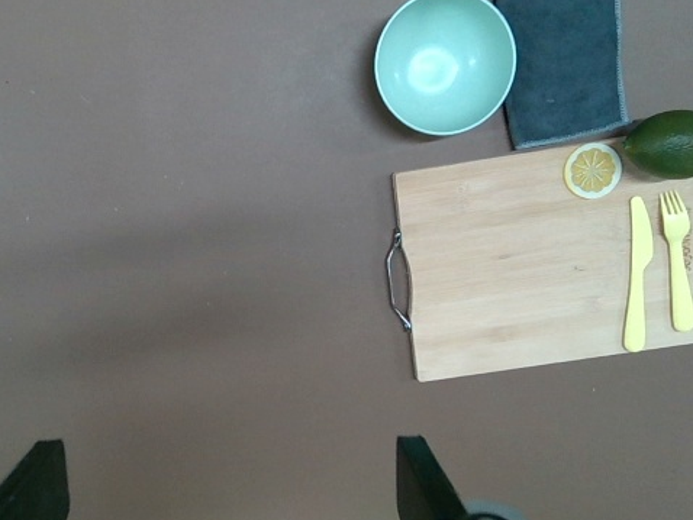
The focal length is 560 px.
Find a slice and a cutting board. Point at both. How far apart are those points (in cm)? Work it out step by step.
Slice: pixel (593, 167), depth ≈ 57.8 cm
Cutting board: pixel (519, 262), depth ≈ 60.1 cm
Difference across the image ≈ 12.1 cm
Depth difference = 60.1 - 57.8 = 2.3 cm
Straight-line distance = sqrt(difference across the image^2 + depth difference^2) = sqrt(12.1^2 + 2.3^2) = 12.3 cm
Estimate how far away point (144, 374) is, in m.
0.64
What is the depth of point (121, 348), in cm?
63.5
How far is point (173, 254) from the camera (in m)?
0.61
